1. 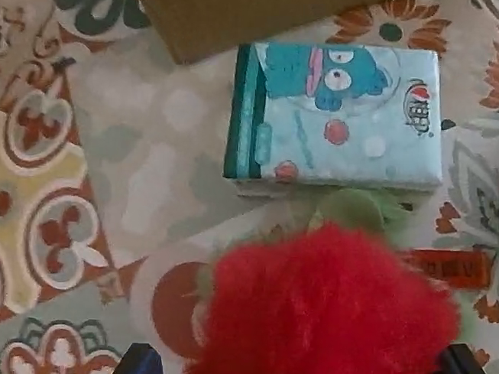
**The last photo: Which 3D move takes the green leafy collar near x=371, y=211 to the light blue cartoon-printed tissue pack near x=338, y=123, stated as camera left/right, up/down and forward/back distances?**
Left 0.010 m, then up 0.028 m, then forward 0.001 m

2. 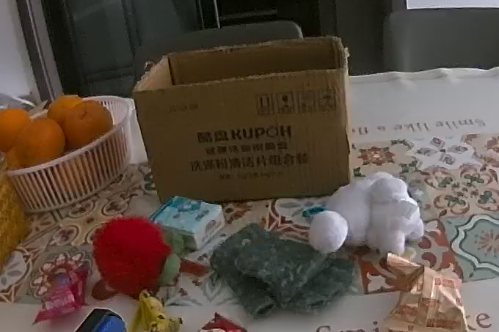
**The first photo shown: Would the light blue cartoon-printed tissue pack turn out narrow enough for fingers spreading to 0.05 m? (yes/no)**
No

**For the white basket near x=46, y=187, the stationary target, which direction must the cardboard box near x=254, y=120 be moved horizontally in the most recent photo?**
Left

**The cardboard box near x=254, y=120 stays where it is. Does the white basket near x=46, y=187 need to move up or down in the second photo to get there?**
Up

